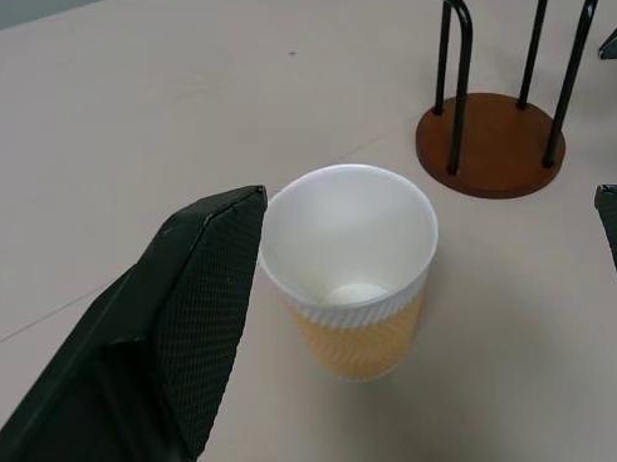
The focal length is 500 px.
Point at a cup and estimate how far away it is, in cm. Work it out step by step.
Location: (348, 235)
Edge pixels: (317, 358), (367, 166)
Apparent size = √((367 − 317)² + (358 − 166)²) = 198 px
Physical size ≈ 9.1 cm
Distance from the camera = focal length × physical size / apparent size = 500 × 9.1 / 198 = 23.0 cm
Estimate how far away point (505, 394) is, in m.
0.23
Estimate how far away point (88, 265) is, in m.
0.30
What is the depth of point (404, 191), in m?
0.21
